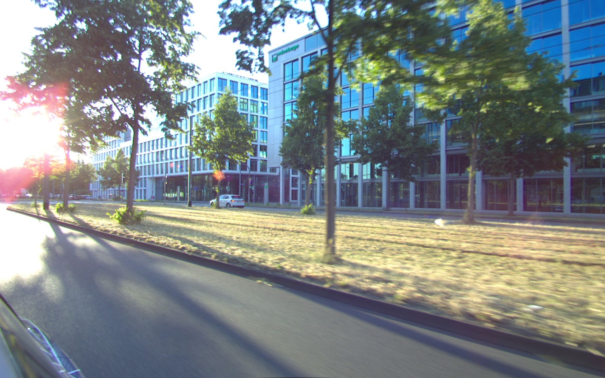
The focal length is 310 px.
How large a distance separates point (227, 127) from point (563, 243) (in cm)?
2394

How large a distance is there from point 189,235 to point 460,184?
46.4 metres

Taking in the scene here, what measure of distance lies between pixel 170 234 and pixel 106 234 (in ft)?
7.16

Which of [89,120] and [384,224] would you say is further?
[89,120]

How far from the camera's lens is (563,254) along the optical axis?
6845 millimetres

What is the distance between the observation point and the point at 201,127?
87.5ft

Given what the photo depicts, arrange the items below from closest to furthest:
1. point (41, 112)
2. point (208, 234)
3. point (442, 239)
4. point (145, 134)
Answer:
point (442, 239)
point (208, 234)
point (145, 134)
point (41, 112)

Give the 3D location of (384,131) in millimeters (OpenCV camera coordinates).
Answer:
(8227, -5180, 29890)

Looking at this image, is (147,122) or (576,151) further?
(576,151)

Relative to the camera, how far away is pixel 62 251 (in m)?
8.07

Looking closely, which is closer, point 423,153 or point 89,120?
point 89,120

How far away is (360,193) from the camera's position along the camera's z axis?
44572mm

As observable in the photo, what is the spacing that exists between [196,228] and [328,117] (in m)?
8.90

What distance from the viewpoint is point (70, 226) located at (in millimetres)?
13027

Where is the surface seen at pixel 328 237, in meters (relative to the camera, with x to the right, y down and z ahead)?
(0.95, 1.48, 9.65)

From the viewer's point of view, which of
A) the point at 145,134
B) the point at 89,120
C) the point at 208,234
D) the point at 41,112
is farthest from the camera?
the point at 89,120

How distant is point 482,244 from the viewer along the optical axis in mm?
8262

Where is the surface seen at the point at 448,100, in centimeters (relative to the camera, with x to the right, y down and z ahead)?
(229, -129, 477)

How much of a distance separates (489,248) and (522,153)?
65.1ft

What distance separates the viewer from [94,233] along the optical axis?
10.8 meters

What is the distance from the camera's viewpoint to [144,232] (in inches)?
392

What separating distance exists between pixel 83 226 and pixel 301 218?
34.7ft

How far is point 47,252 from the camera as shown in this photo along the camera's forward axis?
790cm
